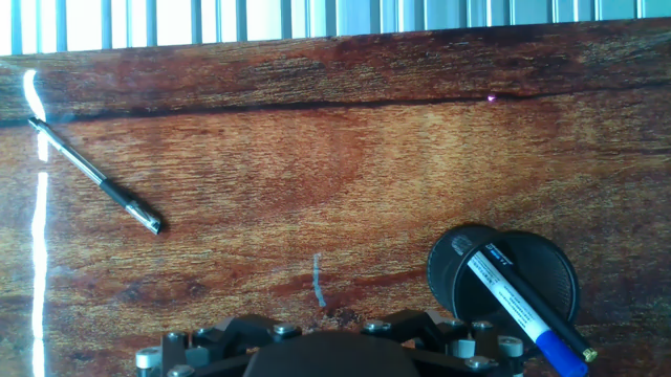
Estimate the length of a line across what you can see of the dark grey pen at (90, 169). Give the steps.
True size ≈ 14.7 cm
Opposite edges: (30, 118), (160, 229)
Apparent size = √((160 - 30)² + (229 - 118)²) = 171 px
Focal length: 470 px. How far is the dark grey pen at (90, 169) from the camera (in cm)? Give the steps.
Distance from the camera = focal length × true size / apparent size = 470 × 14.7 / 171 = 40.4 cm
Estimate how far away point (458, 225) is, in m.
0.423
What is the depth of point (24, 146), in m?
0.417
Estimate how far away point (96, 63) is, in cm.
41.8
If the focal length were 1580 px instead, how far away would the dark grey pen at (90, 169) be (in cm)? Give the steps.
Distance from the camera = focal length × true size / apparent size = 1580 × 14.7 / 171 = 135.8 cm
